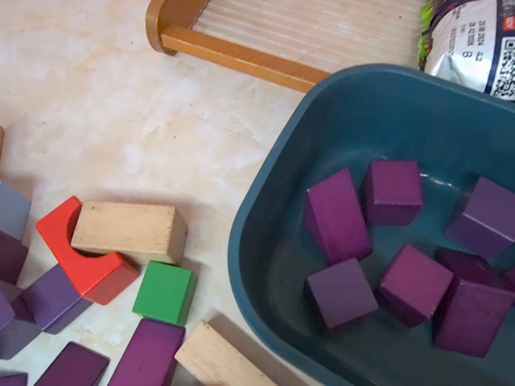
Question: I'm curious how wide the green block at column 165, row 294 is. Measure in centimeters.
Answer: 3.2

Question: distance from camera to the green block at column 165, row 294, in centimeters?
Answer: 20.7

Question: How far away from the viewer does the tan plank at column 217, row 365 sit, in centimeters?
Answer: 19.2

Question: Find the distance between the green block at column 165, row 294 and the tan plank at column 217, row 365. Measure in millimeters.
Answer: 50

